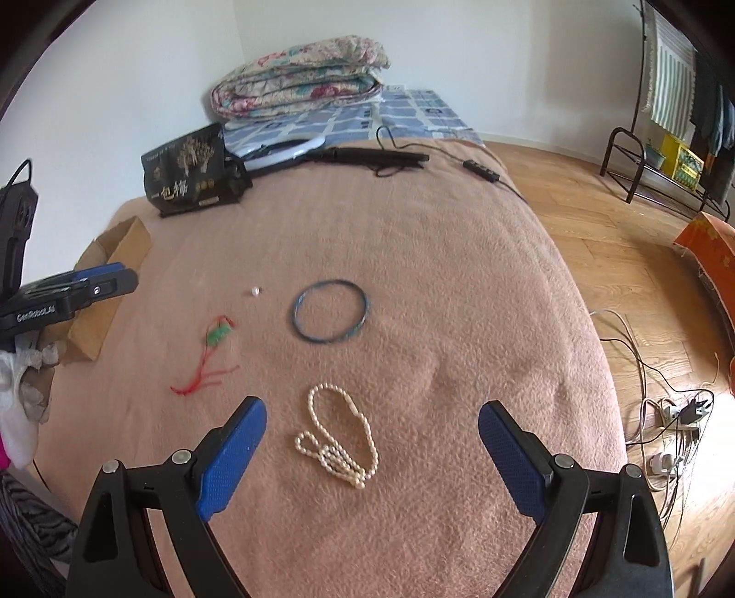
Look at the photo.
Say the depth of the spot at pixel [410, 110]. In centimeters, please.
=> approximately 79.9 centimeters
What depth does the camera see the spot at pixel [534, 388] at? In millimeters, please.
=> approximately 192 millimeters
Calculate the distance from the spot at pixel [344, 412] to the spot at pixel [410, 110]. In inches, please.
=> approximately 40.3 inches
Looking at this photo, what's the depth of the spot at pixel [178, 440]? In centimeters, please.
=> approximately 19.0 centimeters
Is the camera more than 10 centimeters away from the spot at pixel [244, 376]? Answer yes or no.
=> yes
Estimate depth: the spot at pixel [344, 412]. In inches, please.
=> approximately 7.8 inches
